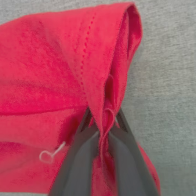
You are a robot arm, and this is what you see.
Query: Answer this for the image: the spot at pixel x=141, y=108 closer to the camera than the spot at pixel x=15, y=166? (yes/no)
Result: yes
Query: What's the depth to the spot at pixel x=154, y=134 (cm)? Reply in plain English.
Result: That's 11.7 cm.
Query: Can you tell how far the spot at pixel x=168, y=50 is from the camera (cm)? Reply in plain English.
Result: It's roughly 10.7 cm from the lens.
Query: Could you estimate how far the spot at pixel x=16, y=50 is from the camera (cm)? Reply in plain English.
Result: Approximately 11.2 cm.
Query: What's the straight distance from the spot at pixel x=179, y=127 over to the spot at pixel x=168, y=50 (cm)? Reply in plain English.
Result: 4.8 cm
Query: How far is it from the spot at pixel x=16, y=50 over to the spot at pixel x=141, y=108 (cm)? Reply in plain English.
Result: I get 8.7 cm.
